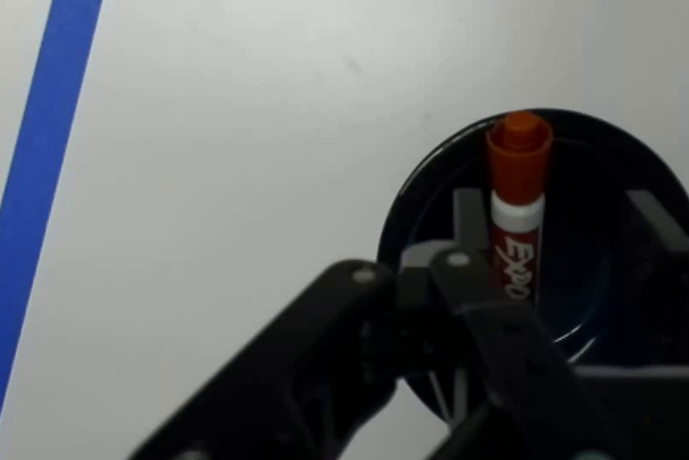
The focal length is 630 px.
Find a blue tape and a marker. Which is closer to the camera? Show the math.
Blue tape: pixel (60, 63), depth ≈ 29.4 cm
Marker: pixel (517, 220), depth ≈ 19.5 cm
Depths: 19.5 < 29.4
Answer: marker
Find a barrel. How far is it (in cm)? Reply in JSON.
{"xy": [514, 262], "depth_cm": 20.9}
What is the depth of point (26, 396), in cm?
28.1
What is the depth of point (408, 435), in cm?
27.5
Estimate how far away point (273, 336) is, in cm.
10.2
